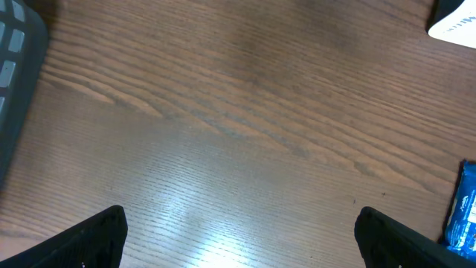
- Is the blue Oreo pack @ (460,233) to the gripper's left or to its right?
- right
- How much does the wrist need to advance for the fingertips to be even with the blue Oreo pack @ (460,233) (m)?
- 0.138 m
